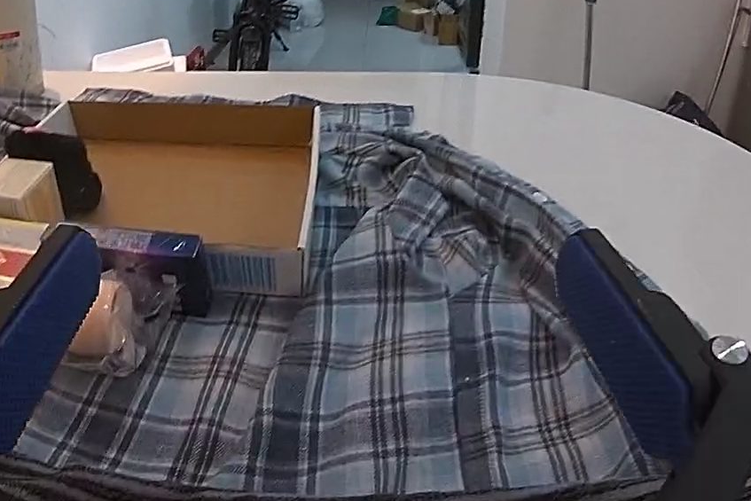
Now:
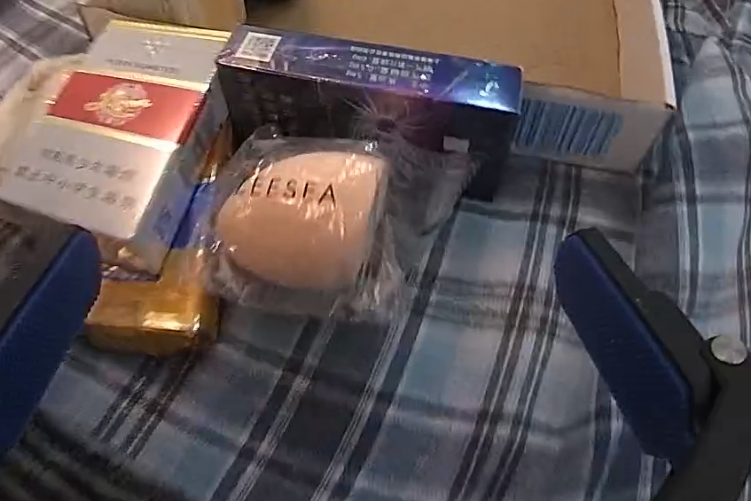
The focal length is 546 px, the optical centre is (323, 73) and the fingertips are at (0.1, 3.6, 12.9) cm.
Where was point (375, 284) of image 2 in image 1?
[125, 351]
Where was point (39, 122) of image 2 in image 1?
out of view
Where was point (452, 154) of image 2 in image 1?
[167, 284]
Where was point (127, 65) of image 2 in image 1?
out of view
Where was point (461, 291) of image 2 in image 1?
[183, 362]
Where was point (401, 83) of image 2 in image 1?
[133, 246]
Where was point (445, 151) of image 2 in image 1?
[163, 282]
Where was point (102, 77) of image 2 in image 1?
out of view
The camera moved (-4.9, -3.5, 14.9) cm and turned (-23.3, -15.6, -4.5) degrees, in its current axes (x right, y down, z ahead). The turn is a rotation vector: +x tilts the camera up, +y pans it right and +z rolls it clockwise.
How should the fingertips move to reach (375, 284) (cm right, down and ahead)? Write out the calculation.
Same point in image 1: (125, 351)
Lens distortion: too large to triangulate
Estimated depth ≈ 14.0 cm
Right of the camera ≈ 1.4 cm
Down from the camera ≈ 5.7 cm
Offset = (right, down, depth) − fingertips = (1.4, 5.7, 14.0) − (0.1, 3.6, 12.9) = (1.3, 2.1, 1.1) cm
Would closing now pinch that exact spot? no
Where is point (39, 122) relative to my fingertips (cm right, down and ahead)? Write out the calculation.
Same point in image 1: out of view, so can't triangulate
Estimated depth ≈ 16.9 cm
Right of the camera ≈ -9.7 cm
Down from the camera ≈ 1.7 cm
Offset = (right, down, depth) − fingertips = (-9.7, 1.7, 16.9) − (0.1, 3.6, 12.9) = (-9.8, -1.9, 4.0) cm
Would closing now pinch that exact spot? no
